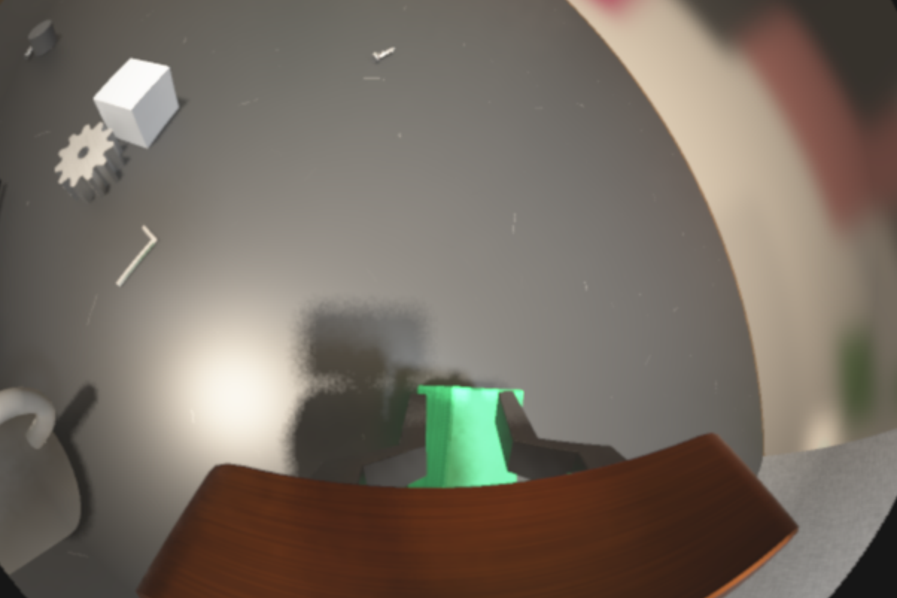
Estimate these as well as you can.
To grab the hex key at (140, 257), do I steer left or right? left
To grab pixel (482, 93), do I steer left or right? right
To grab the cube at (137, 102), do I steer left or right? left
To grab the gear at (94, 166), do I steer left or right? left
